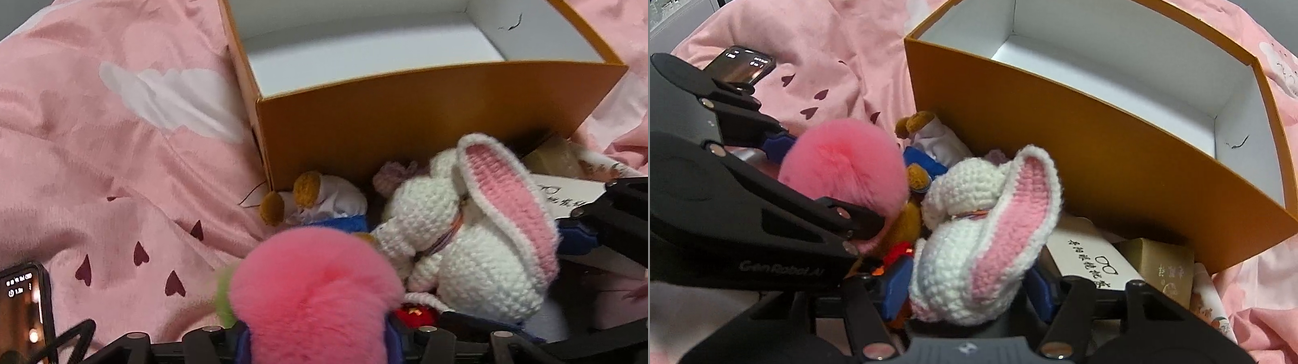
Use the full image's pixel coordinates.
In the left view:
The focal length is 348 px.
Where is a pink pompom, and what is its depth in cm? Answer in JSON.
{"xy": [317, 317], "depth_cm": 11.2}
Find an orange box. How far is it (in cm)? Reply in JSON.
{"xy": [419, 127], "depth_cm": 18.5}
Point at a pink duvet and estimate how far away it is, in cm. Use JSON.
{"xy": [89, 132], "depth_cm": 19.8}
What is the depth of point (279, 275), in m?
0.121
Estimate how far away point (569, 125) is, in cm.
24.3
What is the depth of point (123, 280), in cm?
15.3
